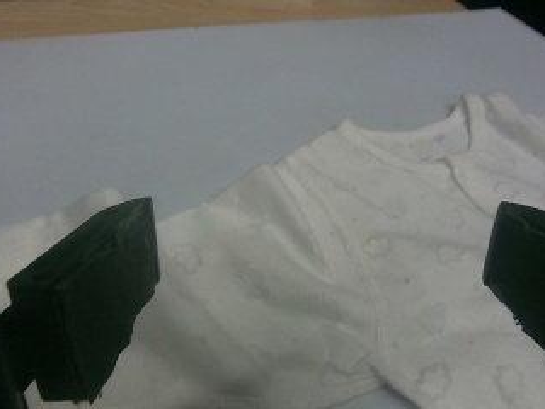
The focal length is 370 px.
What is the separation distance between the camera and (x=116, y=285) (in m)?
0.074

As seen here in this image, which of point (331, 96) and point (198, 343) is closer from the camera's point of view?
point (198, 343)

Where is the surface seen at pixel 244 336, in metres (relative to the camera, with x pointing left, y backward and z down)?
(0.012, -0.154, 0.055)

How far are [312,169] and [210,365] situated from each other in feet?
0.404

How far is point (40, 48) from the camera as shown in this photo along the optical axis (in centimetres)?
25.3

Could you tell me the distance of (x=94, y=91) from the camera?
0.773 ft

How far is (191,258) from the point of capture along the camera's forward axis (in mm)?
169

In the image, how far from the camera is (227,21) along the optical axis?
0.360m

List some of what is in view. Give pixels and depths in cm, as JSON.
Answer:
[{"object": "romper", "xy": [336, 256], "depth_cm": 18.5}]

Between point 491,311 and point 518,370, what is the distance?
0.027m

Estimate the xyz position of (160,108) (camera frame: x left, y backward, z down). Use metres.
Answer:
(0.070, -0.235, -0.061)

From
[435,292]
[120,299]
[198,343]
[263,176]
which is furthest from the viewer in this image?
[263,176]

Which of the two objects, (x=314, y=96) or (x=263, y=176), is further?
(x=314, y=96)

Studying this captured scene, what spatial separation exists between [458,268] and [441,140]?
0.373 ft

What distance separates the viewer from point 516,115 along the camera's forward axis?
10.91 inches

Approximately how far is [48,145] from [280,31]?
0.213 m

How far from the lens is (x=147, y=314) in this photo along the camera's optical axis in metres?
0.154

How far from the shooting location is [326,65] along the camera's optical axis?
30.1 cm
